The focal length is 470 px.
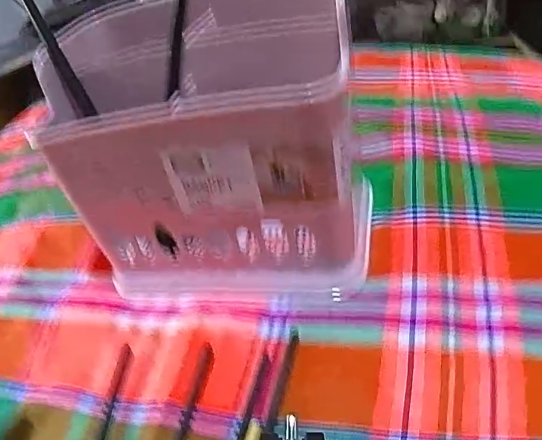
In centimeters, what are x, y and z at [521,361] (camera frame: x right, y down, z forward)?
(10.9, 5.6, 17.3)

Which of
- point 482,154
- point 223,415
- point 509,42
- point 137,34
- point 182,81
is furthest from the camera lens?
point 509,42

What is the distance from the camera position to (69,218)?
12.86 inches

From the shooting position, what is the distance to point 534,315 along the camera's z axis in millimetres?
189

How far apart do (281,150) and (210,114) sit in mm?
31

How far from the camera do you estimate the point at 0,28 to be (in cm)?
140.0

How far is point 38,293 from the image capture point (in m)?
0.28

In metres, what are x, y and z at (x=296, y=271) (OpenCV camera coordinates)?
(0.012, 0.025, 0.229)

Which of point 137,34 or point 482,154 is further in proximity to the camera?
point 482,154

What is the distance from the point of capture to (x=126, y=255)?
0.25 metres

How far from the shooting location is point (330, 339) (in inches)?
8.12

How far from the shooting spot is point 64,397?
0.21 metres

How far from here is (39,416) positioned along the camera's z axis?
20.4 cm

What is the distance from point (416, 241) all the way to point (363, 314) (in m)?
0.06

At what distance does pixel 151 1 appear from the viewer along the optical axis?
23.7cm

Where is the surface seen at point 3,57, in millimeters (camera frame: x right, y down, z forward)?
(-876, -596, 1310)

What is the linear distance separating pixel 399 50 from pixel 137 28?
0.34 meters

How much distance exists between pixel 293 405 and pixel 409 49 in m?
0.44

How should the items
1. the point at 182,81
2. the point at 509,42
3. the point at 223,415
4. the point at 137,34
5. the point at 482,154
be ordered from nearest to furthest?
1. the point at 223,415
2. the point at 182,81
3. the point at 137,34
4. the point at 482,154
5. the point at 509,42

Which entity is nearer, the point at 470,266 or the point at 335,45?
the point at 335,45

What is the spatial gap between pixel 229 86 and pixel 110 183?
70 mm

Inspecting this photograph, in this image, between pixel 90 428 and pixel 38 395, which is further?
pixel 38 395

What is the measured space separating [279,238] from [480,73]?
0.33 metres
